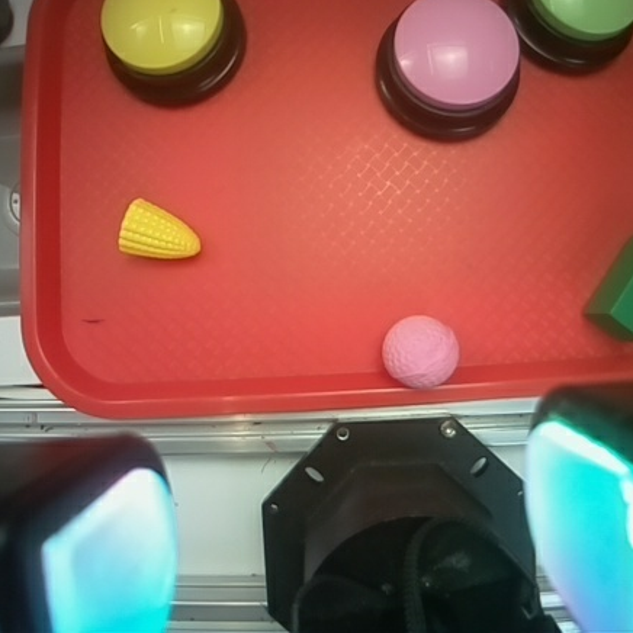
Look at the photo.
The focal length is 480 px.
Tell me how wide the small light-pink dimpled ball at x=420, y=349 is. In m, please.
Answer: 0.041 metres.
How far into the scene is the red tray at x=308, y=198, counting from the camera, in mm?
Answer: 288 millimetres.
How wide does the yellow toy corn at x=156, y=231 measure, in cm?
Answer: 2.7 centimetres.
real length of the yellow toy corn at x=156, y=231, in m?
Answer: 0.043 metres.
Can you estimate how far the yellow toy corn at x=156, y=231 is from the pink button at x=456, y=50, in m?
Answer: 0.193 metres.
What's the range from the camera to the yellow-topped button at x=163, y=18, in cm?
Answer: 25.8 centimetres.
